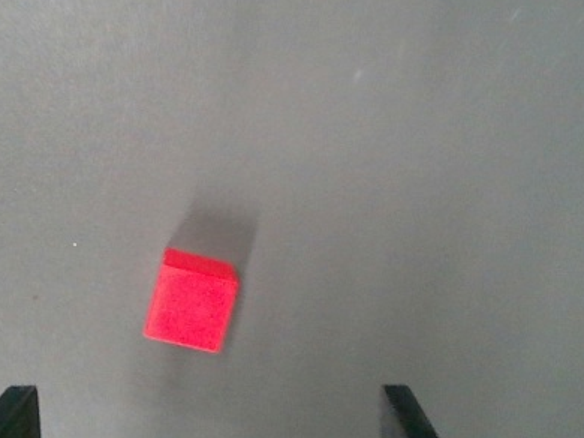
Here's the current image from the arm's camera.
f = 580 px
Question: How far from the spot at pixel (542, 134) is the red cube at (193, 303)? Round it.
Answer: About 0.20 meters

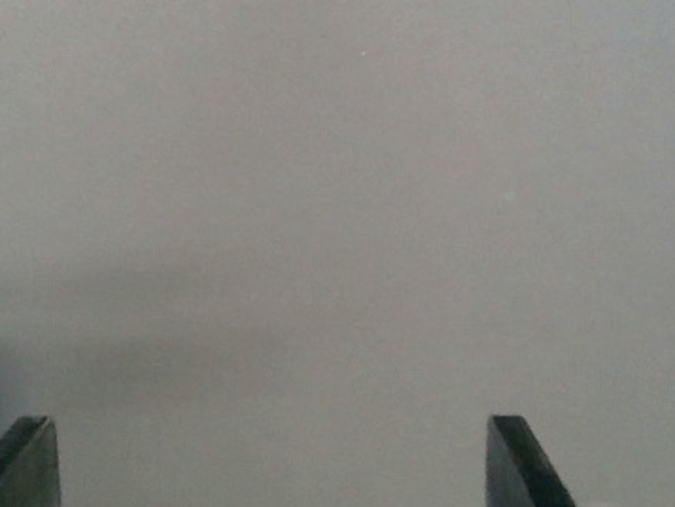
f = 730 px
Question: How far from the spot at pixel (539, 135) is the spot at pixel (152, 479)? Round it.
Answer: About 0.44 meters

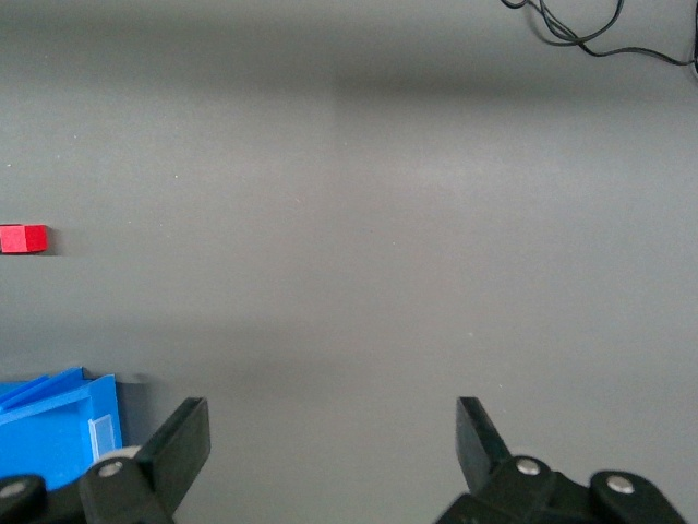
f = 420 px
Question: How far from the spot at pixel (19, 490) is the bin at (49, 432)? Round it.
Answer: About 0.67 meters

